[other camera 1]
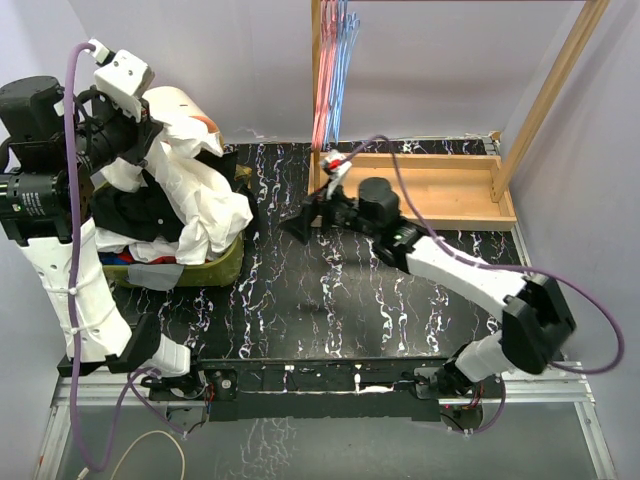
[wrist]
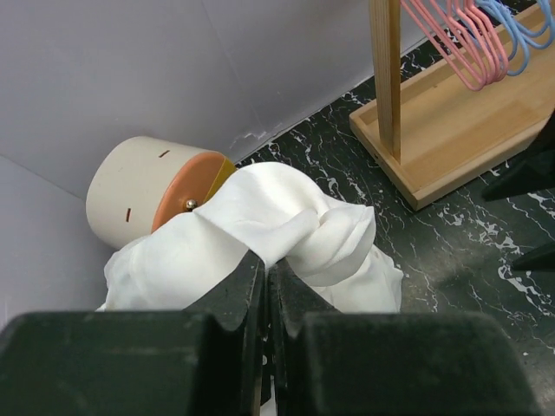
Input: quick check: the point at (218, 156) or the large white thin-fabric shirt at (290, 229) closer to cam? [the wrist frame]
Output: The large white thin-fabric shirt at (290, 229) is closest.
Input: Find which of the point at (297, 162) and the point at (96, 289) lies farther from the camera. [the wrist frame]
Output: Looks like the point at (297, 162).
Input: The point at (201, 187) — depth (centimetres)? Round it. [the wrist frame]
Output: Its depth is about 56 cm.
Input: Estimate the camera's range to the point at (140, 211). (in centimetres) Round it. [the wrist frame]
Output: Its depth is about 52 cm.
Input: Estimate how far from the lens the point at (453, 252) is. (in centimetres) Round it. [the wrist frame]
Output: Roughly 59 cm from the viewpoint.
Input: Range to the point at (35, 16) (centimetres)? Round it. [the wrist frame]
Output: About 45 cm.
